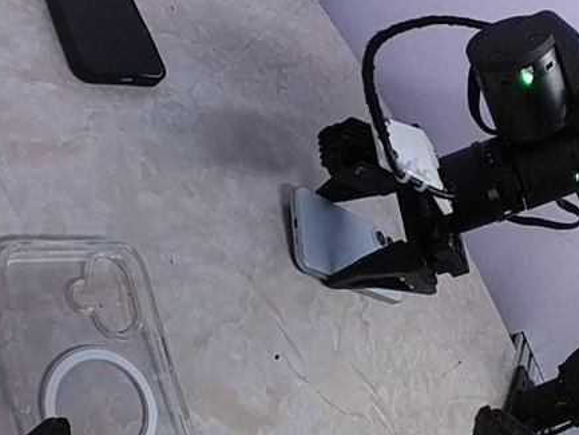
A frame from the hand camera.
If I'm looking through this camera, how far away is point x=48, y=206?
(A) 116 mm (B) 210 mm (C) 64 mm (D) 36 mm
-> B
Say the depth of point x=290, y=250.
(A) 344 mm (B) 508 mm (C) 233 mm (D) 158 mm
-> A
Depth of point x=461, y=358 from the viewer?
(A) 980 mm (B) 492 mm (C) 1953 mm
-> B
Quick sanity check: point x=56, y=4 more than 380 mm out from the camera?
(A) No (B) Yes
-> A
